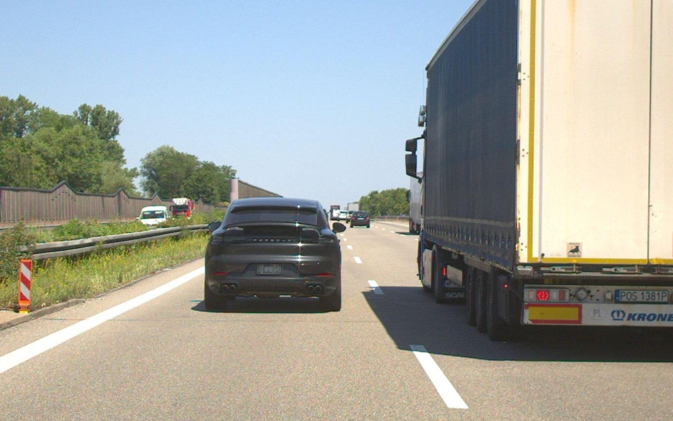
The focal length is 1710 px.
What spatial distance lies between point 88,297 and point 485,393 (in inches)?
519

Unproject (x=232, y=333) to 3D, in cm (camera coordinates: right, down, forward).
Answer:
(-122, 143, 1999)

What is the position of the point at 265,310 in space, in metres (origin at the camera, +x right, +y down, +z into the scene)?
(-1.03, 1.43, 24.67)

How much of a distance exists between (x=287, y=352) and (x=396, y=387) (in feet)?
11.0

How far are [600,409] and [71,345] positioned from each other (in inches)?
278

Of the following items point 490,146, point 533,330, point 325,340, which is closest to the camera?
point 533,330

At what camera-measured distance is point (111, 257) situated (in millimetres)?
37268

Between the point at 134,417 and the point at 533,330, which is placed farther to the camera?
the point at 533,330

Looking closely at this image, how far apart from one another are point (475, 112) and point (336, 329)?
12.4 feet

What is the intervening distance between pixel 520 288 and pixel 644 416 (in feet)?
17.6

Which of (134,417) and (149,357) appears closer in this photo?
(134,417)

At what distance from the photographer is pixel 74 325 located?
67.3 ft

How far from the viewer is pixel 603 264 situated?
15272mm

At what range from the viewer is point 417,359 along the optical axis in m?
16.7

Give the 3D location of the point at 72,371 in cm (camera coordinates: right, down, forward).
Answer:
(-236, 143, 1521)

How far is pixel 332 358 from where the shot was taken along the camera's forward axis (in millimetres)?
16805

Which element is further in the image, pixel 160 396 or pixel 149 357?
pixel 149 357

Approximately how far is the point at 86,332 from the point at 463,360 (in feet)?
16.8

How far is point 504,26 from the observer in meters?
19.5

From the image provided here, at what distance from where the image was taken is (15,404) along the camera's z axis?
12714mm

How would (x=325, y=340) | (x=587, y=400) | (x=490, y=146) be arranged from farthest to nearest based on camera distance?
(x=490, y=146) → (x=325, y=340) → (x=587, y=400)

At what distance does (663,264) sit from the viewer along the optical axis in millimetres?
15408

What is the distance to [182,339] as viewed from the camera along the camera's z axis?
62.5ft
